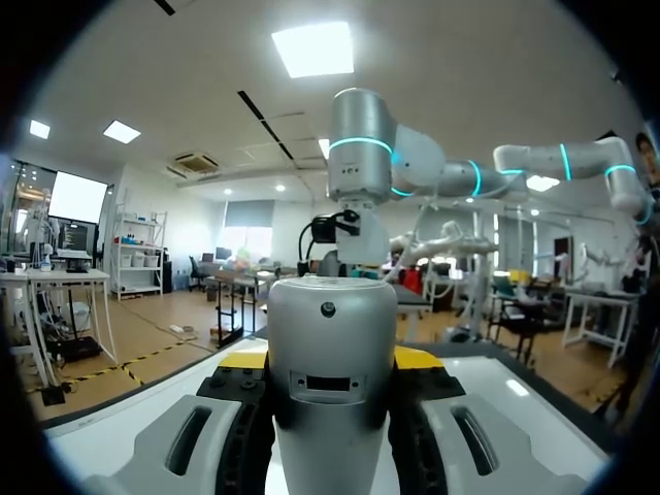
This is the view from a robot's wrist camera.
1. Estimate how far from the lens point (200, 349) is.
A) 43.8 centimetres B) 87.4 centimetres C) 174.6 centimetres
C
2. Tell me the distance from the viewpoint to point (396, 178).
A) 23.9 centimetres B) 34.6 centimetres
B
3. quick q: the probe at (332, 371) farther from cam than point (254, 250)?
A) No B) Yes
A
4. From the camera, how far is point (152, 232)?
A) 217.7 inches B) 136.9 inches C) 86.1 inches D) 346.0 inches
B
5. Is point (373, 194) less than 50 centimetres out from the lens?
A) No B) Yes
B
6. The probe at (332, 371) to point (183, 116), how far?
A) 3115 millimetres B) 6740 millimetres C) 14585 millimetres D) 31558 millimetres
A
